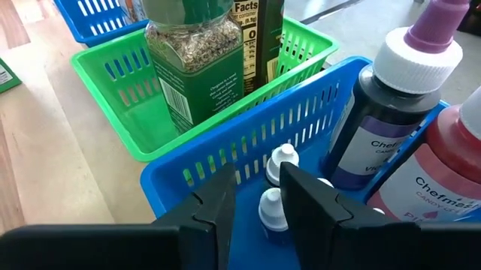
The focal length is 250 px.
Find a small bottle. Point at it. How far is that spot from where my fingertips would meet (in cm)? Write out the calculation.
Where the fingertips would meet: at (262, 175), depth ≈ 10.9 cm
Small bottle: at (394, 96), depth ≈ 10.2 cm
Ahead = object depth − fingertip depth = 10.2 − 10.9 = -0.7 cm
Right of the fingertips ≈ 5.5 cm
Down from the fingertips ≈ -3.4 cm
Straight-line distance = √(ahead² + right² + down²) = √((-0.7)² + 5.5² + (-3.4)²) = 6.5 cm
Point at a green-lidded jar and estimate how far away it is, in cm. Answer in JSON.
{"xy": [192, 31], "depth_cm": 11.4}
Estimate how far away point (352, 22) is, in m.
2.00
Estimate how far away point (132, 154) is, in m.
0.11
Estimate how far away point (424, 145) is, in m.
0.10
